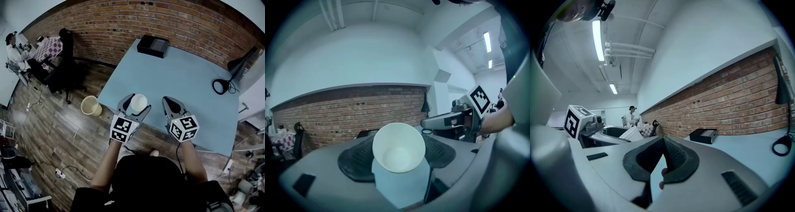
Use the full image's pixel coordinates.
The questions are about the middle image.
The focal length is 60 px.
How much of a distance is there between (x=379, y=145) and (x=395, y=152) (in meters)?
0.03

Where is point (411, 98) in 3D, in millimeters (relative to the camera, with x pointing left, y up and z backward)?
(-215, 102, -986)

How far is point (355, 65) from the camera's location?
61.1cm

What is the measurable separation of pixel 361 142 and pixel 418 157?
0.237 ft

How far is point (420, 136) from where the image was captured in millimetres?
79

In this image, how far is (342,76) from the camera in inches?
22.17

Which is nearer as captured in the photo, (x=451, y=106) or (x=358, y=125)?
(x=358, y=125)

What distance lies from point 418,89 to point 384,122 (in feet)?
2.54

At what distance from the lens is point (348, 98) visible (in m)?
0.70

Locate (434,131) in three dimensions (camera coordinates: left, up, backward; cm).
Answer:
(-10.8, -8.0, -16.2)

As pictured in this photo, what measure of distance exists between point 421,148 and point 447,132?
0.435ft

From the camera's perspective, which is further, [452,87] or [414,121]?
[452,87]

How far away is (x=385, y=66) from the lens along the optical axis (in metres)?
0.73

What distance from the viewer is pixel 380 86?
0.84m

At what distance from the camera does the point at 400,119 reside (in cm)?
91.1

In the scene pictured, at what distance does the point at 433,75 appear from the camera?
88.0 centimetres

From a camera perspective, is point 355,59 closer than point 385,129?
No
